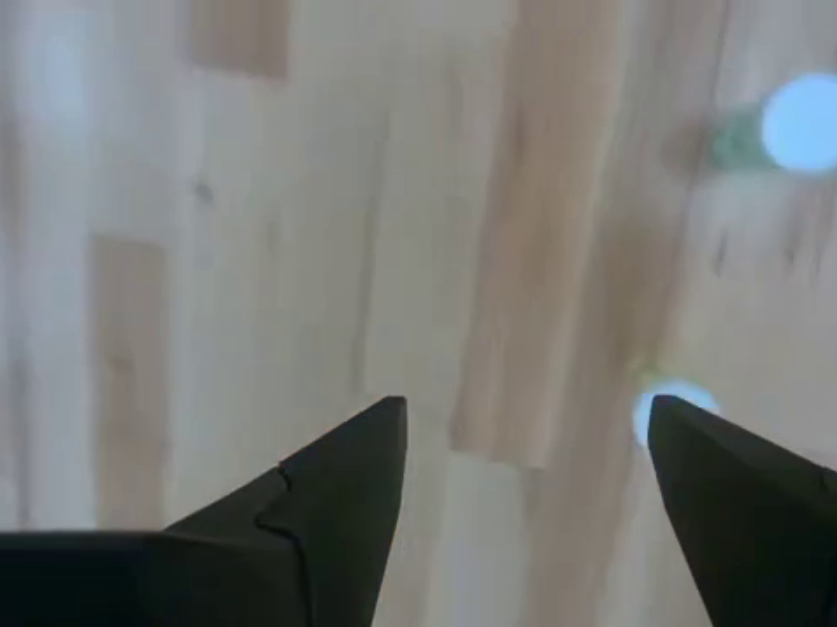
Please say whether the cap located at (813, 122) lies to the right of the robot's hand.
yes

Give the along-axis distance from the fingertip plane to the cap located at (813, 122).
Approximately 66 millimetres.

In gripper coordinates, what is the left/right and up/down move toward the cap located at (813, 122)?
81 millimetres right and 52 millimetres up.

